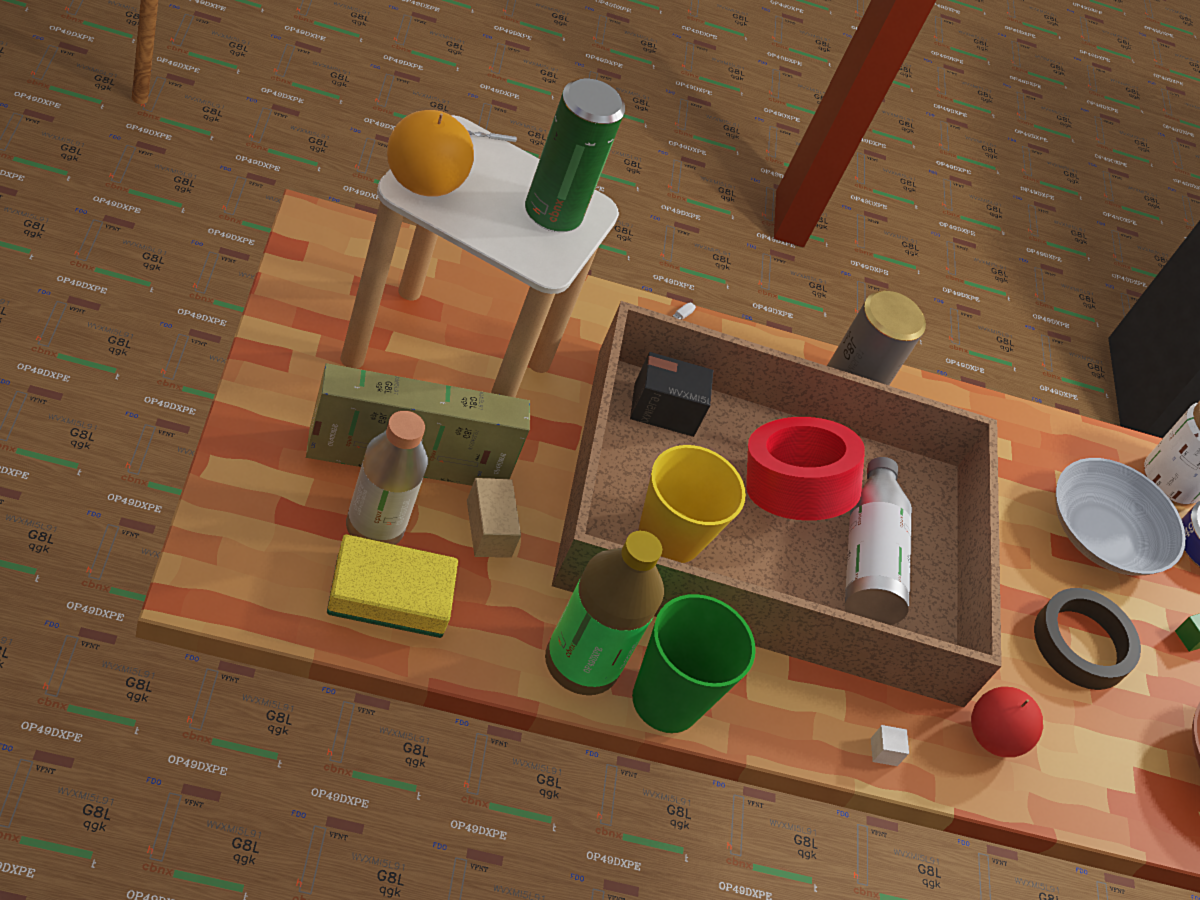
Comparing how far the bottle at <606, 616> and the spot at <554, 745> are from the camera, the farther is the spot at <554, 745>.
The camera is separated from the can at <574, 154> by 137 cm.
Comparing the spot at <634, 466> and the spot at <1113, 210>, the smaller distance from the camera belongs to the spot at <634, 466>.
The bottle at <606, 616> lies at a distance from the cube at <889, 745> of about 30 cm.
The spot at <370, 382> lies at roughly 145 cm from the camera.
